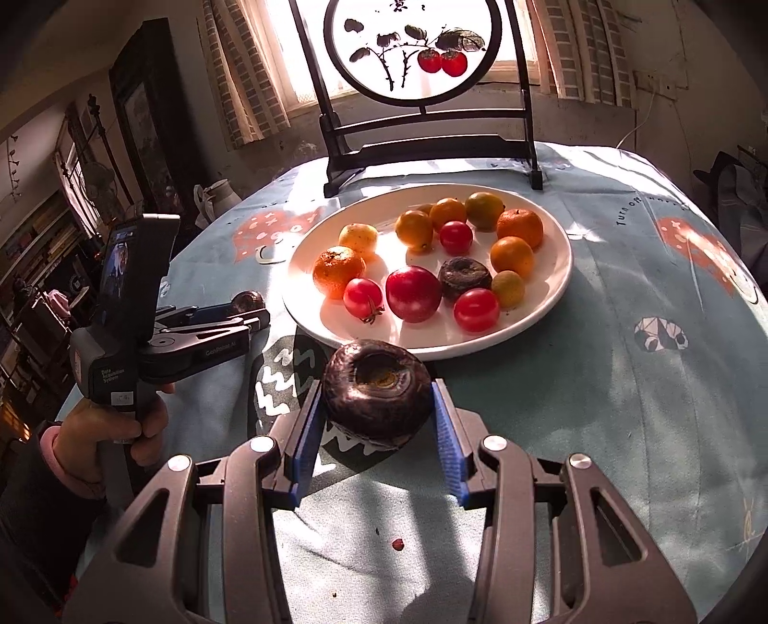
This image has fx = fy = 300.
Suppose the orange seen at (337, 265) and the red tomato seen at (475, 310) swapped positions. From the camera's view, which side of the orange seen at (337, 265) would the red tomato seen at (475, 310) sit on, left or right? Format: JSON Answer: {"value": "left"}
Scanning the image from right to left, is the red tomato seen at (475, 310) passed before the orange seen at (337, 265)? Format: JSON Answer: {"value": "yes"}
